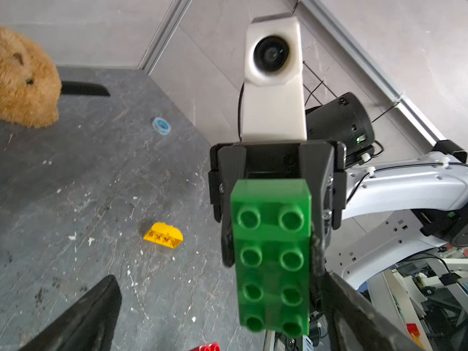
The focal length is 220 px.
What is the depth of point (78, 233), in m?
0.322
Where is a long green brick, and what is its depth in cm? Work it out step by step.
Location: (271, 205)
Edge pixels: (235, 258), (309, 258)
Size in the image = 309 - 235 = 74 px
Physical size: about 3.0 cm
Depth = focal length * physical size / size in the image = 220 * 3.0 / 74 = 8.9 cm
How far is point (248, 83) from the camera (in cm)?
15.1
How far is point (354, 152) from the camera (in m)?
0.243
